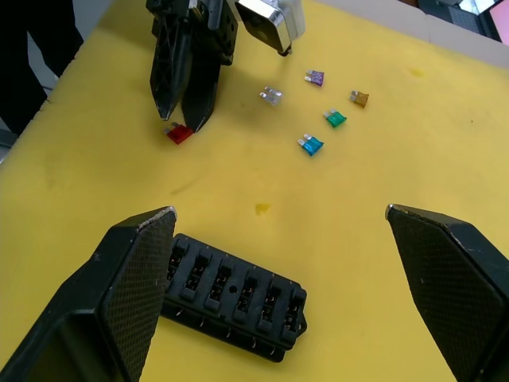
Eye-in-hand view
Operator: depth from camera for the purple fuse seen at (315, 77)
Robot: 31.8 cm.
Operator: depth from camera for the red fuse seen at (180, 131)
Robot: 24.8 cm.
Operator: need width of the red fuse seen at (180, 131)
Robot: 1.6 cm.
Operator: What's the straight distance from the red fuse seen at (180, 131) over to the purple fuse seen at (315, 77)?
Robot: 15.7 cm.
